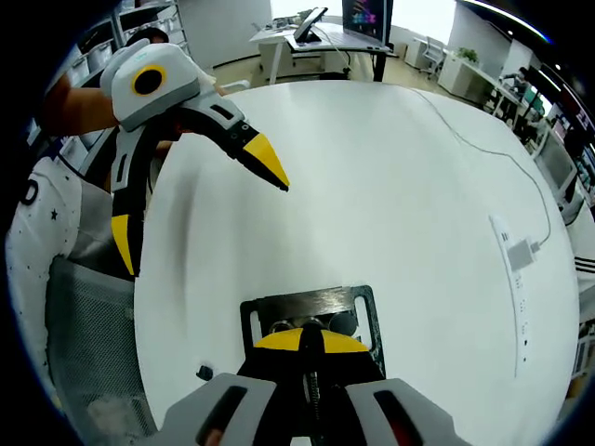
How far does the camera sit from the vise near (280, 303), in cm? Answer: The vise near (280, 303) sits 15.3 cm from the camera.
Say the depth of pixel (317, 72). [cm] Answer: Pixel (317, 72) has a depth from the camera of 189.3 cm.
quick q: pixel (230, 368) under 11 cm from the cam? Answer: no
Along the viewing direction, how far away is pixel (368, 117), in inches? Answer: The distance between the lens and pixel (368, 117) is 12.5 in.
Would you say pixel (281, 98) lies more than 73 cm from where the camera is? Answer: no
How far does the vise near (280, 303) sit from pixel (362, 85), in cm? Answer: distance from pixel (362, 85) to the vise near (280, 303) is roughly 52.4 cm
